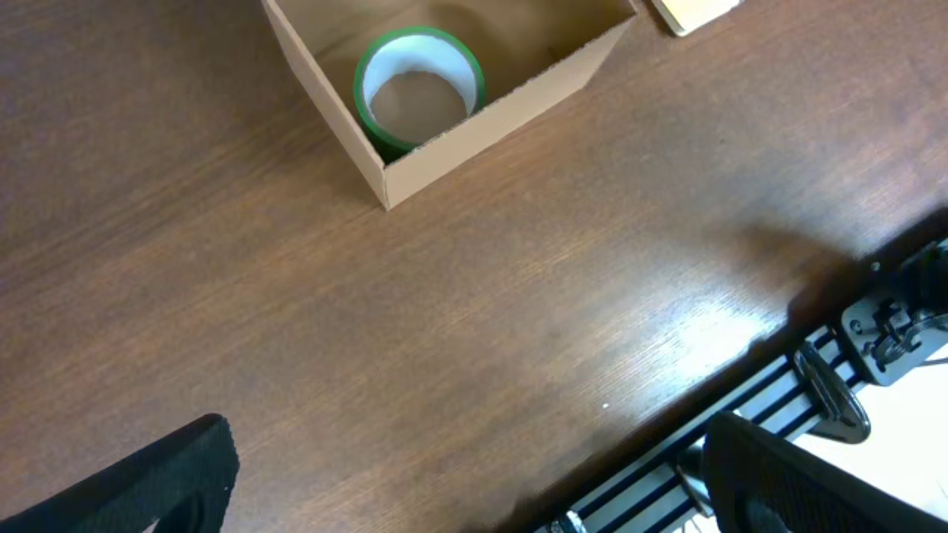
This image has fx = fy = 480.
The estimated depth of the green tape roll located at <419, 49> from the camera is 14 in.
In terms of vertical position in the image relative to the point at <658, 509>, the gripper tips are further up.
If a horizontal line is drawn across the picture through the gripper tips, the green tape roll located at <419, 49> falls above it.
